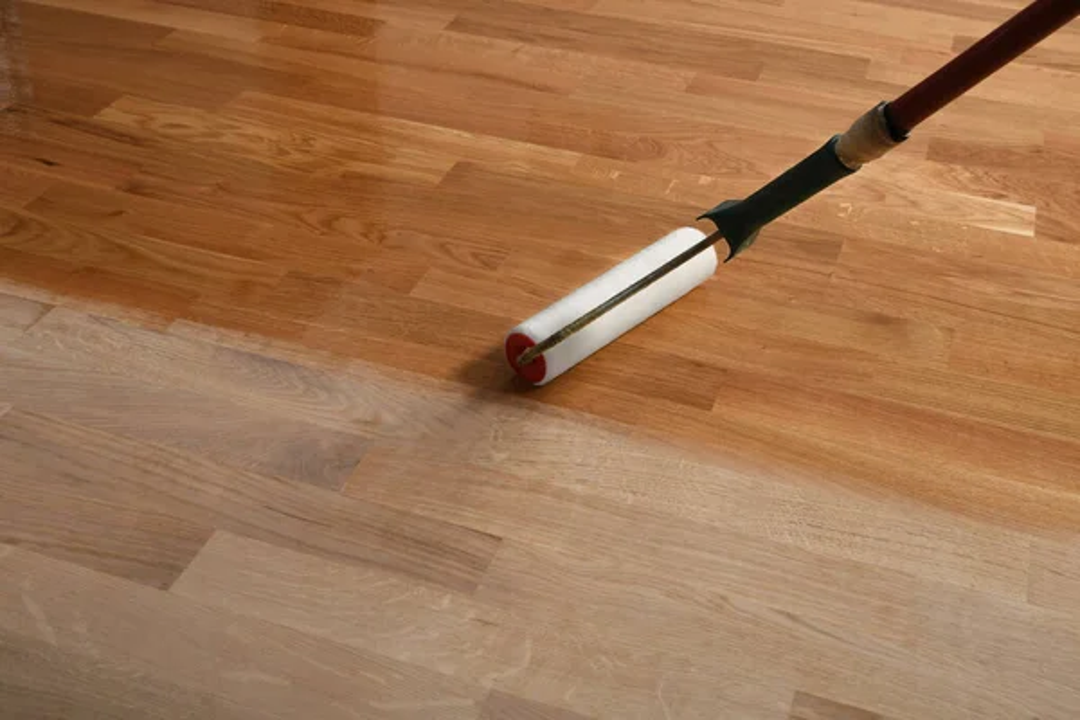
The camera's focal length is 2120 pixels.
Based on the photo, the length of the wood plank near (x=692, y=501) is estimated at 0.53 m.
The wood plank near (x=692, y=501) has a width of 0.07 m.
